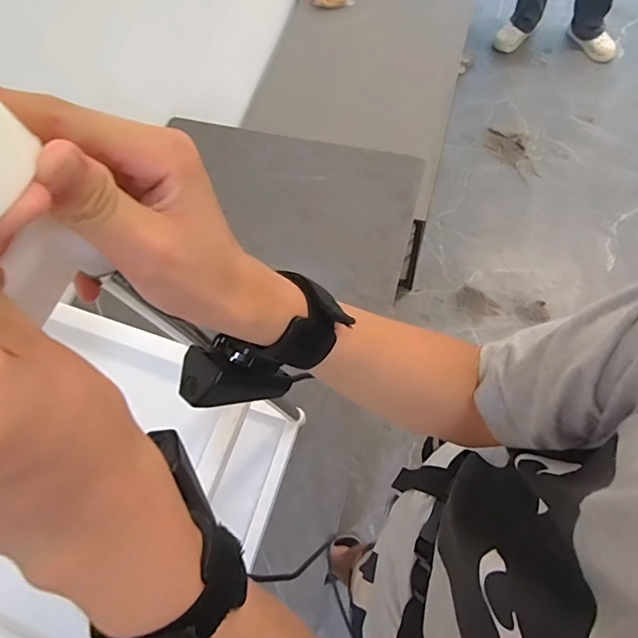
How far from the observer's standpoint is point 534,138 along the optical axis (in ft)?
5.774

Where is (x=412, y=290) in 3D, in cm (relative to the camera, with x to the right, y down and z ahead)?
(32.2, -10.3, 158.6)

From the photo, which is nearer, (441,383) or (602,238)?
(441,383)

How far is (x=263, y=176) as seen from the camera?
36.31 inches

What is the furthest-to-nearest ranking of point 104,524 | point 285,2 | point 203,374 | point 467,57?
point 467,57
point 285,2
point 203,374
point 104,524

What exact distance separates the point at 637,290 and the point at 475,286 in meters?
1.356

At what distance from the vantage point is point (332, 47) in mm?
1567

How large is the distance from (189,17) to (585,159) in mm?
1471

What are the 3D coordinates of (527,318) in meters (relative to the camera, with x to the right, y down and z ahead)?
(0.682, -0.005, 1.515)

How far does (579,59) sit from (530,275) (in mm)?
1102

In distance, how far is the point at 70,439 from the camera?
14.3 centimetres

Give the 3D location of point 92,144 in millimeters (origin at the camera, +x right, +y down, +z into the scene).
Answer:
(-82, -64, 168)

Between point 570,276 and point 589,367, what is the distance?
1466 millimetres

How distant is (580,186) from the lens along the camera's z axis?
1.671 meters

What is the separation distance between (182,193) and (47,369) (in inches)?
3.30

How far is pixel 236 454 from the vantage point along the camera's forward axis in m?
0.724

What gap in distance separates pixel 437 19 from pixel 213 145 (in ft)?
4.476

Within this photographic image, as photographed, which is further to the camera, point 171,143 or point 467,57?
point 467,57

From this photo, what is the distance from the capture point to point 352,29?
5.150ft

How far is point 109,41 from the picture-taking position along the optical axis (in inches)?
54.54

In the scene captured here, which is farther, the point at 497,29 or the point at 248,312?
the point at 497,29

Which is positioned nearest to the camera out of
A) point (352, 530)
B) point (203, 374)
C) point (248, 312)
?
point (248, 312)

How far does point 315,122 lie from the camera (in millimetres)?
1629
